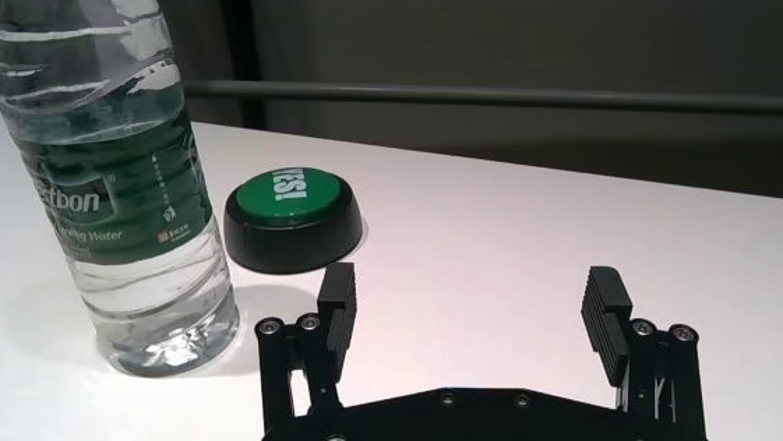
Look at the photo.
- What gripper opening do I need for the low green push button at 293,219? Report lengths in cm. Return JSON.
- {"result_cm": 8.2}
- For the low green push button at 293,219 and the bottle at 83,74, whose distance to the camera is larger? Return JSON.
- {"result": "low green push button"}
